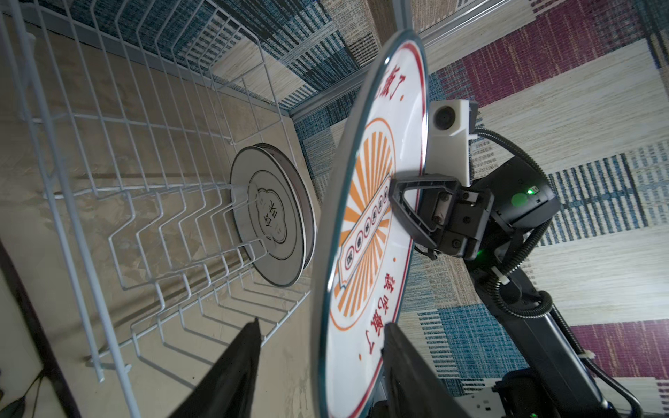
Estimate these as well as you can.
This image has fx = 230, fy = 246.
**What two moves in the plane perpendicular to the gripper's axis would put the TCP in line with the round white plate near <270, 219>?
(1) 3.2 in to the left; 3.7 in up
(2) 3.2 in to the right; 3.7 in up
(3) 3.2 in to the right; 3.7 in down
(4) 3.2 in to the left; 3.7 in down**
4

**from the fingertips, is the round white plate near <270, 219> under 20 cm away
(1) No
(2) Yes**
1

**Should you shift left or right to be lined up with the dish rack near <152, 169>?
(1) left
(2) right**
1

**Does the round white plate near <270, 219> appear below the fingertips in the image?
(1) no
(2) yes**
1

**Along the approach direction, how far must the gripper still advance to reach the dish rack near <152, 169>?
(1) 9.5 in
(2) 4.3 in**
1

